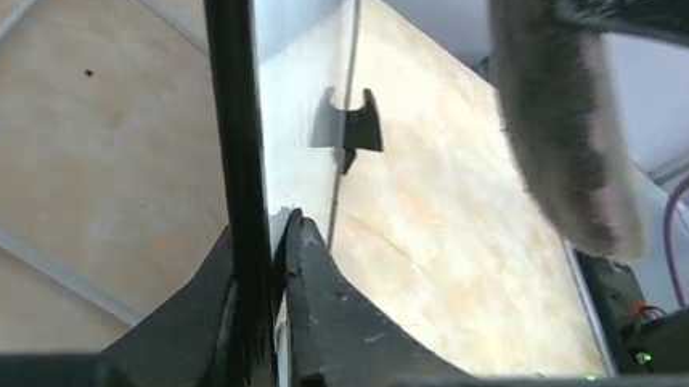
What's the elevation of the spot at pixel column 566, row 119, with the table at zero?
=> Its height is 132 mm.
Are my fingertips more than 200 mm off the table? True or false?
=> false
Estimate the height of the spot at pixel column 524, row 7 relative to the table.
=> Its height is 142 mm.
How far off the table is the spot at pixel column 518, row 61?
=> It's 131 mm up.
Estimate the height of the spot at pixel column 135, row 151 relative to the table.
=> Its height is 0 mm.
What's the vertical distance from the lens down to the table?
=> It's 184 mm up.
